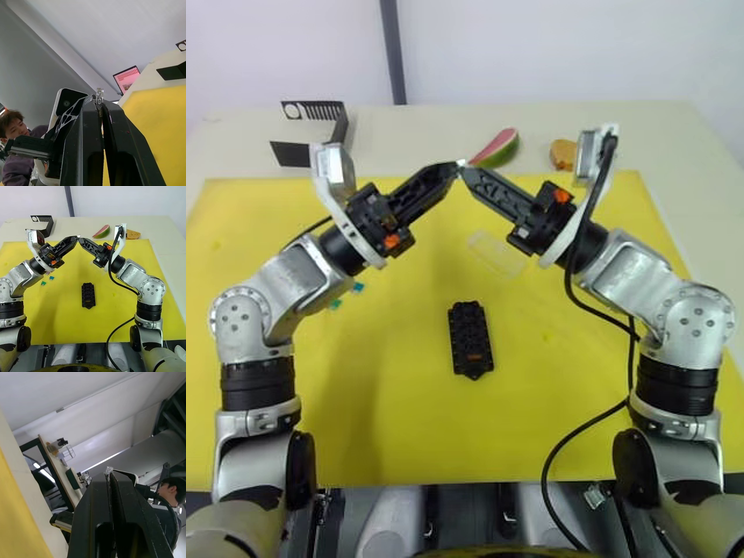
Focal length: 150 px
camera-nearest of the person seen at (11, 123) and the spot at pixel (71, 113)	The spot at pixel (71, 113).
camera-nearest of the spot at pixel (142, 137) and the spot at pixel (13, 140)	The spot at pixel (142, 137).
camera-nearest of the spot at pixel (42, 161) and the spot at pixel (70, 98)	The spot at pixel (42, 161).
